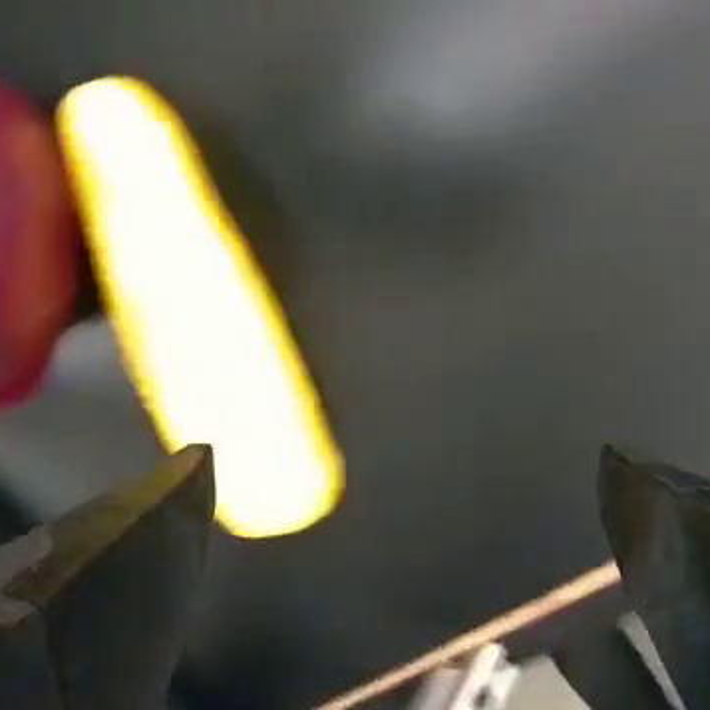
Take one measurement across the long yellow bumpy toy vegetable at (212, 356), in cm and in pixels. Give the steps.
True size ≈ 12.1 cm
Endpoints: (81, 87), (296, 529)
Apparent size = sqrt((296 - 81)^2 + (529 - 87)^2) = 492 px
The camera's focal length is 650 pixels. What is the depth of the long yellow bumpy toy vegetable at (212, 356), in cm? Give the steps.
Distance from the camera = focal length * true size / apparent size = 650 * 12.1 / 492 = 16.0 cm
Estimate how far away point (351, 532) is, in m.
0.22
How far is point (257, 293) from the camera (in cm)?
16.1
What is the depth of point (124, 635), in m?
0.07
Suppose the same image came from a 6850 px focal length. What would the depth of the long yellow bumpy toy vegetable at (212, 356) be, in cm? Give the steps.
Distance from the camera = focal length * true size / apparent size = 6850 * 12.1 / 492 = 168.5 cm
